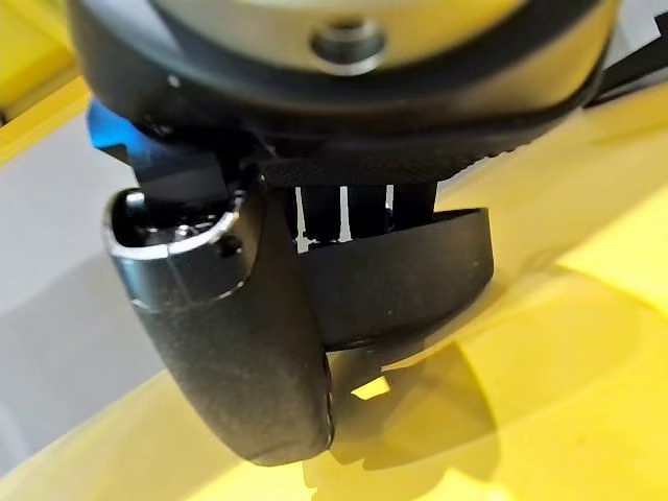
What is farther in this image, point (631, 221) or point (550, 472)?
point (631, 221)

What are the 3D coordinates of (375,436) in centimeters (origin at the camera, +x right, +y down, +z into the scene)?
(1.4, 6.0, 10.8)

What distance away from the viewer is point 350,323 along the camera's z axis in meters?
0.085

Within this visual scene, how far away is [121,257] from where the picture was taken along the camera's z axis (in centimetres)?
4.8

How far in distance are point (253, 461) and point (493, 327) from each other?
3.72 inches

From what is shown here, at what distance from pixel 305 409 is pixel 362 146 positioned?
0.058 meters

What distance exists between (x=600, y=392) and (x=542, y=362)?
17 millimetres

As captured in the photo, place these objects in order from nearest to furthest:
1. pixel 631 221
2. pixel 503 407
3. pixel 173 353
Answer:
pixel 173 353
pixel 503 407
pixel 631 221

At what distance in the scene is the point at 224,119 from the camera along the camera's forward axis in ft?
0.161

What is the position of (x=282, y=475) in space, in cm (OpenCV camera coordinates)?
(-1.9, 7.9, 11.7)

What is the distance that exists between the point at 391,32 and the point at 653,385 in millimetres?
100

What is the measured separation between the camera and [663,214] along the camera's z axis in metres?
0.126

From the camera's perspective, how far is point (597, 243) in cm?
13.1

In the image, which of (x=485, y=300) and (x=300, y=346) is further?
(x=485, y=300)

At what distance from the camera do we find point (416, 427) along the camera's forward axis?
0.103 m

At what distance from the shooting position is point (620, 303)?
0.101m

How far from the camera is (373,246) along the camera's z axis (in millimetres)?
88

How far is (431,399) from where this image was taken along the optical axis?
109mm

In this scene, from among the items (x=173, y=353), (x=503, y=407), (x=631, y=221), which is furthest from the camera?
(x=631, y=221)

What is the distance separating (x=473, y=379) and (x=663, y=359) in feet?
0.159

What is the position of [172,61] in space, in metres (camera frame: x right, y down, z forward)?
(-0.022, -0.027, 0.042)

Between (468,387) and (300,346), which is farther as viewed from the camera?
(468,387)
